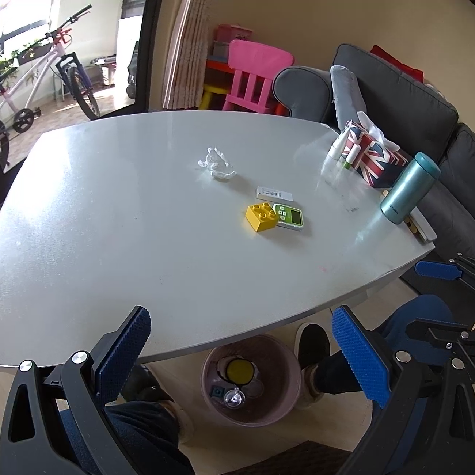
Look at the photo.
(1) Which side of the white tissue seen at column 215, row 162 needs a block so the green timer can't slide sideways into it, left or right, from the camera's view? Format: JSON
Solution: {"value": "right"}
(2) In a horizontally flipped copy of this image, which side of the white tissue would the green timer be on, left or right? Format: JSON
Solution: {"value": "left"}
